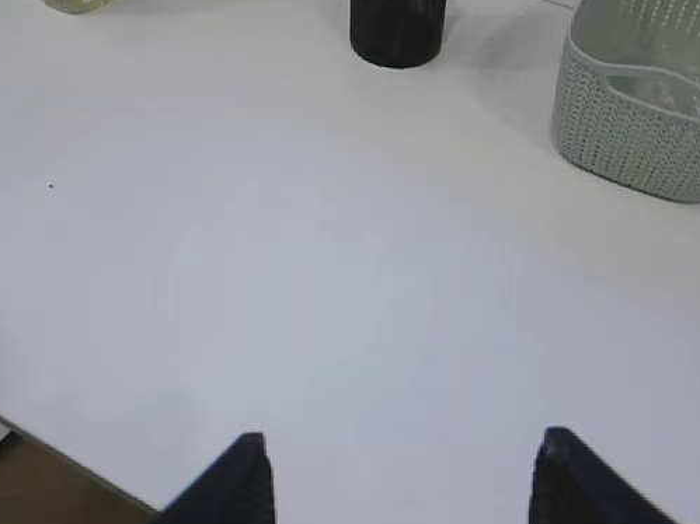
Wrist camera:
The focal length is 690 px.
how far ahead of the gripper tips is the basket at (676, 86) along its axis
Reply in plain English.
34.1 centimeters along the approach axis.

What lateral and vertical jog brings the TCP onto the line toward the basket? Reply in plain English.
Slide 17.7 centimeters to the right and 2.0 centimeters up.

